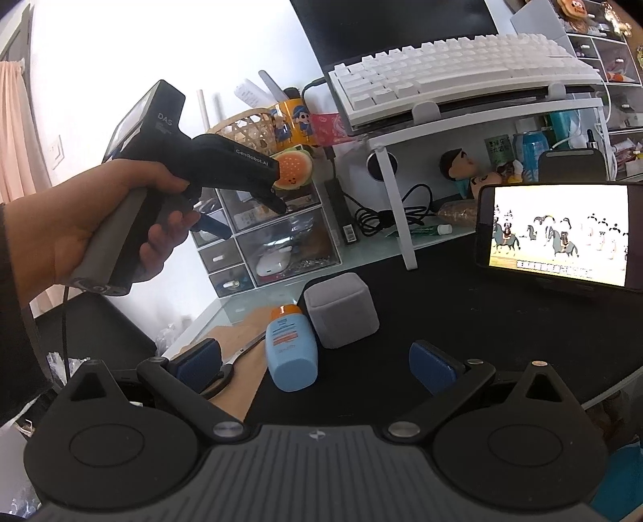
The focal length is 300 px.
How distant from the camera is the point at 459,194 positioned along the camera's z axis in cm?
50.8

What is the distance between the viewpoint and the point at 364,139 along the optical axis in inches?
11.43

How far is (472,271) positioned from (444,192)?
32.1cm

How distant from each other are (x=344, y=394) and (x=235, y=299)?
326 mm

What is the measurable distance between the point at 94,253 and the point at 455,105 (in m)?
0.35

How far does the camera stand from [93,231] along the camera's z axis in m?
0.16

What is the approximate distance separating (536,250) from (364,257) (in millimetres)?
269

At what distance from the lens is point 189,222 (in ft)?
0.81

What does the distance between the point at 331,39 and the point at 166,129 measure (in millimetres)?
378

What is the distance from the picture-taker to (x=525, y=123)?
17.30 inches

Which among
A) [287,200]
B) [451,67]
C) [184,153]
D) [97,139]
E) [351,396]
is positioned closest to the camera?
[351,396]

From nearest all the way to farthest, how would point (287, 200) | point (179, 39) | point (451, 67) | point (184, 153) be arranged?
point (184, 153) → point (451, 67) → point (287, 200) → point (179, 39)

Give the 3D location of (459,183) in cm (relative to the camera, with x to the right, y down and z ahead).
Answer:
(24.9, -15.3, 46.6)

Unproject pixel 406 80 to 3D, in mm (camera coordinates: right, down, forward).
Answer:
(95, -202, 260)

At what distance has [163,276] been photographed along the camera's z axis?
704 millimetres

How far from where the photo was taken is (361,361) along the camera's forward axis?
21.1 centimetres

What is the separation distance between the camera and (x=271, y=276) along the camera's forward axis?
18.64 inches

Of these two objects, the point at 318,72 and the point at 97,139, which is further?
the point at 97,139

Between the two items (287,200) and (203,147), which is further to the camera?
(287,200)

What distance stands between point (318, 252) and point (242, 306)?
140 millimetres

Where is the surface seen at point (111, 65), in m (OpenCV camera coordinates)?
(-0.547, -0.548, 0.505)

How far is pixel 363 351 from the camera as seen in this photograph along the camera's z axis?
222 mm

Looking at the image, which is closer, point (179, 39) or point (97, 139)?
point (179, 39)
